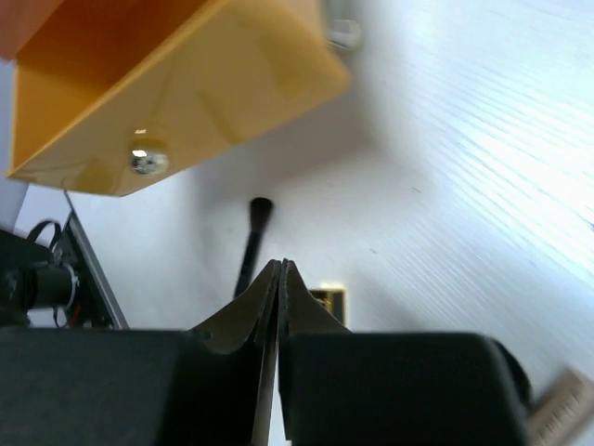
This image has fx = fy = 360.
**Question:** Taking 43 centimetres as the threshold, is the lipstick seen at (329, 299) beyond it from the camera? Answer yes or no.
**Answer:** No.

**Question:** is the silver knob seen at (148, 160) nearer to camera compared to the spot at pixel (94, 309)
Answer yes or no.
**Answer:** Yes.

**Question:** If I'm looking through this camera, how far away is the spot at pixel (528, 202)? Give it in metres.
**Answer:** Looks like 0.211 metres.

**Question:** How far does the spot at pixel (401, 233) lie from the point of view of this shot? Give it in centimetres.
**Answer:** The camera is 25.6 centimetres from the spot at pixel (401, 233).

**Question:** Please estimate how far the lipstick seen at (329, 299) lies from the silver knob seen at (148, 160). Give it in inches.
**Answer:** Around 6.2 inches.

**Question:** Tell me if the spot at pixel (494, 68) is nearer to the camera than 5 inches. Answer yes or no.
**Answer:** No.

